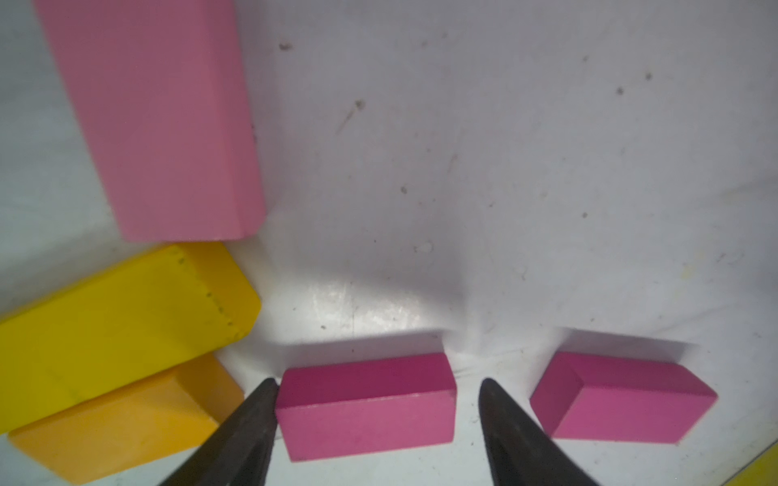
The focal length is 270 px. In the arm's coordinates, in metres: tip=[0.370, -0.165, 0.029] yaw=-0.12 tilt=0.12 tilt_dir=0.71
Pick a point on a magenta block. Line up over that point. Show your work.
Magenta block: at (365, 403)
Spot straight below the gripper: (383, 393)
Error right in the picture ≈ -0.006 m
Error up in the picture ≈ 0.003 m
Picture right, in the arm's axes = (cos(yaw), sin(yaw)) = (cos(-0.12), sin(-0.12)) = (0.993, -0.120)
Picture up, in the arm's axes = (-sin(yaw), cos(yaw)) = (0.120, 0.993)
Move = error right × picture right + error up × picture up = -0.006 × (0.993, -0.120) + 0.003 × (0.120, 0.993) = (-0.006, 0.004) m
Target = tip + move = (0.370, -0.165) + (-0.006, 0.004) = (0.364, -0.161) m
Length of the move = √((-0.006)² + 0.004²) = 0.007 m
Already lined up (within 0.02 m)? 0.007 < 0.02, so yes
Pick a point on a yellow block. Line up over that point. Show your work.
Yellow block: at (118, 325)
Spot straight below the gripper: (383, 393)
Error right in the picture ≈ -0.072 m
Error up in the picture ≈ 0.036 m
Picture right, in the arm's axes = (cos(yaw), sin(yaw)) = (cos(-0.12), sin(-0.12)) = (0.993, -0.120)
Picture up, in the arm's axes = (-sin(yaw), cos(yaw)) = (0.120, 0.993)
Move = error right × picture right + error up × picture up = -0.072 × (0.993, -0.120) + 0.036 × (0.120, 0.993) = (-0.067, 0.044) m
Target = tip + move = (0.370, -0.165) + (-0.067, 0.044) = (0.303, -0.121) m
Length of the move = √((-0.067)² + 0.044²) = 0.080 m
Already lined up (within 0.02 m)? 0.080 ≥ 0.02, so no
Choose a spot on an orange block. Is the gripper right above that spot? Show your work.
Orange block: at (126, 424)
Spot straight below the gripper: (383, 393)
Error right in the picture ≈ -0.082 m
Error up in the picture ≈ 0.000 m
Picture right, in the arm's axes = (cos(yaw), sin(yaw)) = (cos(-0.12), sin(-0.12)) = (0.993, -0.120)
Picture up, in the arm's axes = (-sin(yaw), cos(yaw)) = (0.120, 0.993)
Move = error right × picture right + error up × picture up = -0.082 × (0.993, -0.120) + 0.000 × (0.120, 0.993) = (-0.081, 0.010) m
Target = tip + move = (0.370, -0.165) + (-0.081, 0.010) = (0.289, -0.155) m
Length of the move = √((-0.081)² + 0.010²) = 0.082 m
Lined up (within 0.02 m)? 0.082 ≥ 0.02, so no
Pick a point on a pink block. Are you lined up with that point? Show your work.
Pink block: at (161, 118)
Spot straight below the gripper: (383, 393)
Error right in the picture ≈ -0.044 m
Error up in the picture ≈ 0.083 m
Picture right, in the arm's axes = (cos(yaw), sin(yaw)) = (cos(-0.12), sin(-0.12)) = (0.993, -0.120)
Picture up, in the arm's axes = (-sin(yaw), cos(yaw)) = (0.120, 0.993)
Move = error right × picture right + error up × picture up = -0.044 × (0.993, -0.120) + 0.083 × (0.120, 0.993) = (-0.034, 0.088) m
Target = tip + move = (0.370, -0.165) + (-0.034, 0.088) = (0.336, -0.077) m
Length of the move = √((-0.034)² + 0.088²) = 0.094 m
Lined up (within 0.02 m)? 0.094 ≥ 0.02, so no
